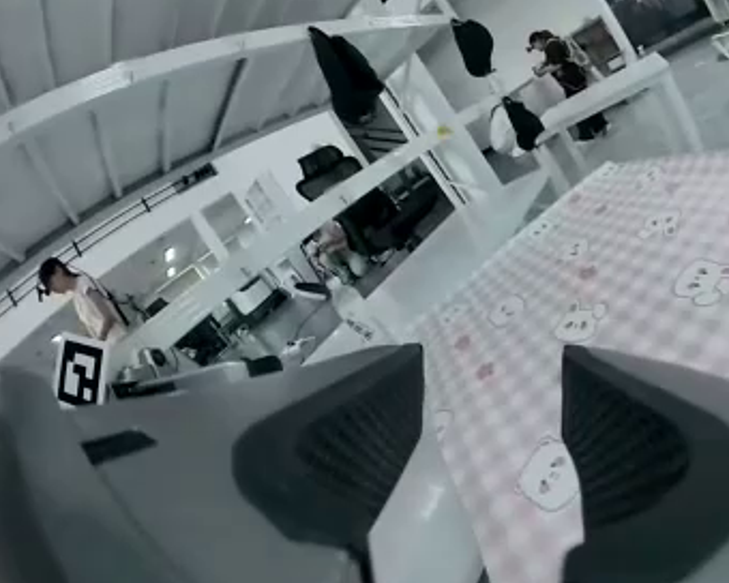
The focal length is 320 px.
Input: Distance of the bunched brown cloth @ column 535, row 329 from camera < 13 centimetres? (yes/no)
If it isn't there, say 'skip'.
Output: skip
Input: Which lies at the greater depth: the surface at column 511, row 65 or the surface at column 682, row 118?
Output: the surface at column 511, row 65
Input: Locate the tablecloth and estimate the distance from the camera (centimetres). If it isn't there, say 'skip'.
Output: column 706, row 251, 28 centimetres
Input: Which of the surface at column 402, row 290 and the surface at column 410, row 421 is at the greater distance from the camera?
Output: the surface at column 402, row 290
